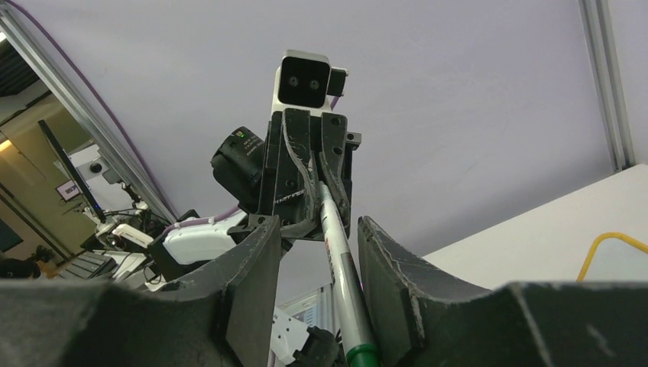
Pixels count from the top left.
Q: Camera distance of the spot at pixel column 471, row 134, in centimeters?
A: About 75.7 centimeters.
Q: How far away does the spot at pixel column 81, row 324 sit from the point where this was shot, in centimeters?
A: About 3.1 centimeters.
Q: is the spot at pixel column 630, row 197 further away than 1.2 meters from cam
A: No.
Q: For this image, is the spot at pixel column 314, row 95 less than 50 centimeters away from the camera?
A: Yes.
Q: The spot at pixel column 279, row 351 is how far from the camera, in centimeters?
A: About 54.8 centimeters.
